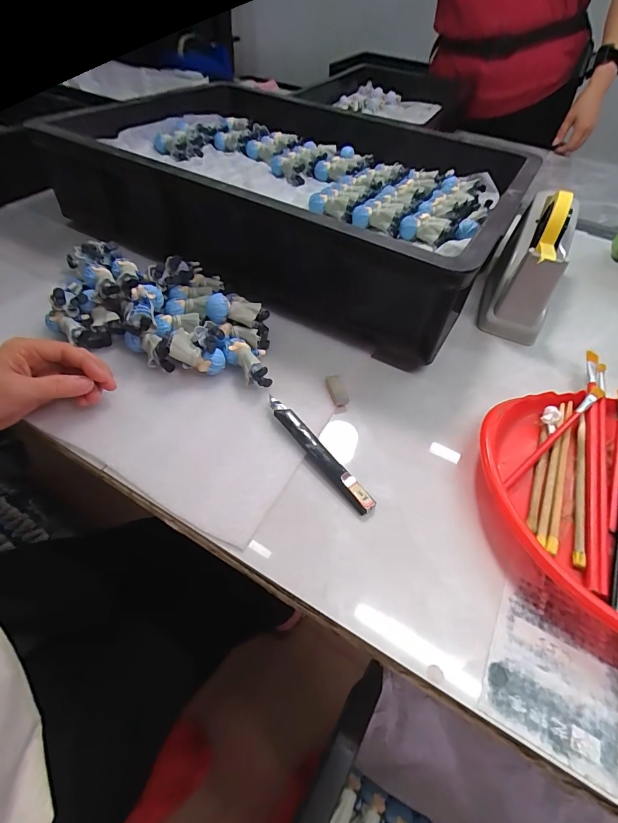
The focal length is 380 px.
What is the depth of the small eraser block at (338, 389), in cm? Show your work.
Edge pixels: (330, 375), (344, 407)
Physical size ≈ 3.5 cm
Size in pixels = √((344 − 330)² + (407 − 375)²) = 35 px
Depth = focal length × physical size ÷ size in pixels = 380 × 3.5 ÷ 35 = 38.0 cm
